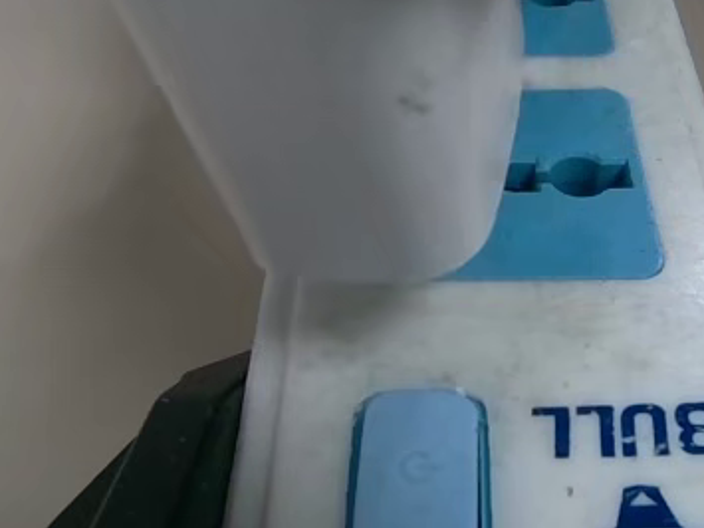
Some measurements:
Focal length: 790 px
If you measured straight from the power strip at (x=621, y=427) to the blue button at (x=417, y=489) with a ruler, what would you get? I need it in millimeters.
21 mm
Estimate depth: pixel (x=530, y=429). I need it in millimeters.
72 mm
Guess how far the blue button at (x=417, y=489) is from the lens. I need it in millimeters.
68 mm
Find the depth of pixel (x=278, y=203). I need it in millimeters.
67 mm
